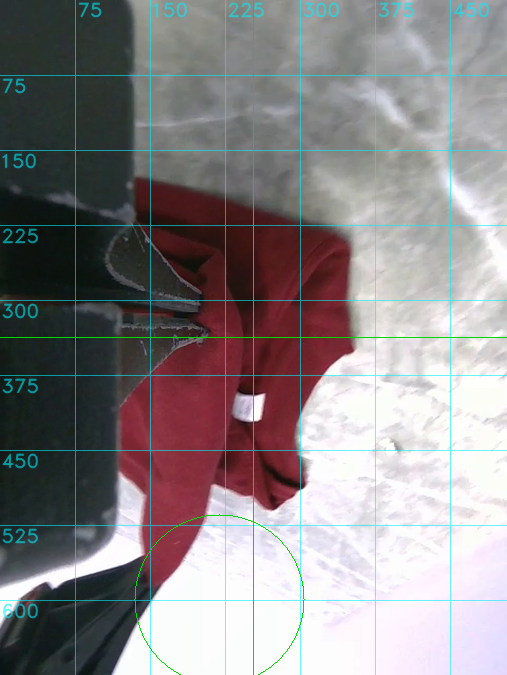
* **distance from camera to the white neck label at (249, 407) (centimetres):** 25
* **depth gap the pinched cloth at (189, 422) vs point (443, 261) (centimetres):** 3
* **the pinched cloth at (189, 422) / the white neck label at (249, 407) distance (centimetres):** 7
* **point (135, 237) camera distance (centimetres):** 8
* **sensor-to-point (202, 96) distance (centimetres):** 14
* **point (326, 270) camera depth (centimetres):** 17
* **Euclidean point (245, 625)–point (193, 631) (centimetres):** 9
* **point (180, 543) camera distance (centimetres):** 24
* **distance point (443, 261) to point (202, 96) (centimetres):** 11
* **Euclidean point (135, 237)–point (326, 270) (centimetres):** 11
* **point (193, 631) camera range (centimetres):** 69
